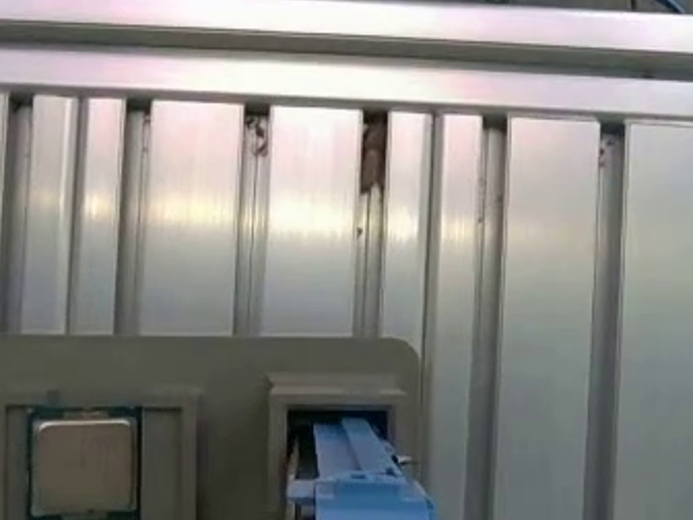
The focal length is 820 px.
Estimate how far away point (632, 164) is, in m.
0.275
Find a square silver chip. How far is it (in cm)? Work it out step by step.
Position in the image: (83, 455)
Edge pixels: (31, 467), (137, 467)
Size in pixels = 137 - 31 = 106 px
Actual size ≈ 3.2 cm
Distance from the camera = focal length * actual size / size in pixels = 820 * 3.2 / 106 = 24.8 cm
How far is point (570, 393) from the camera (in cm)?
27.3
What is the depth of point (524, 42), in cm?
27.4
